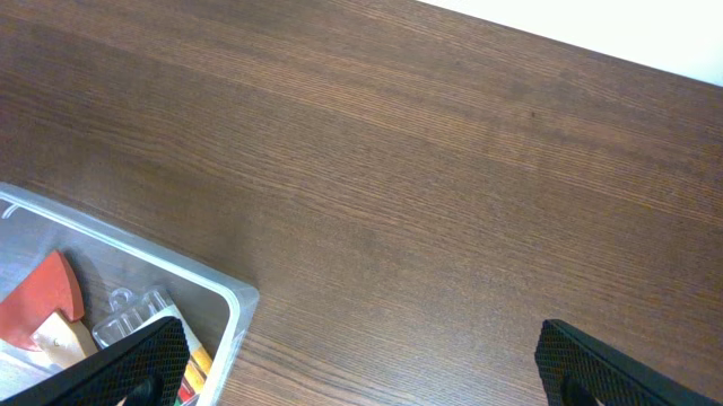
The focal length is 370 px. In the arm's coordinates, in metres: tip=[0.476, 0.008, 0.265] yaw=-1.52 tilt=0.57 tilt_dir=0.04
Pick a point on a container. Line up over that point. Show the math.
Container: pixel (116, 259)
Going straight down, the gripper lands at: (358, 274)
Offset right in the picture: about -0.247 m
Offset up in the picture: about 0.013 m
Picture right, in the arm's axes = (cos(yaw), sin(yaw)) = (cos(-1.52), sin(-1.52)) = (0.051, -0.999)
Picture up, in the arm's axes = (-sin(yaw), cos(yaw)) = (0.999, 0.051)
Move = offset right * picture right + offset up * picture up = -0.247 * (0.051, -0.999) + 0.013 * (0.999, 0.051) = (0.000, 0.247) m
Target = tip + move = (0.476, 0.008) + (0.000, 0.247) = (0.476, 0.255) m
Distance to move = sqrt(0.000^2 + 0.247^2) = 0.247 m
Lined up already (within 0.02 m)? 0.247 >= 0.02, so no
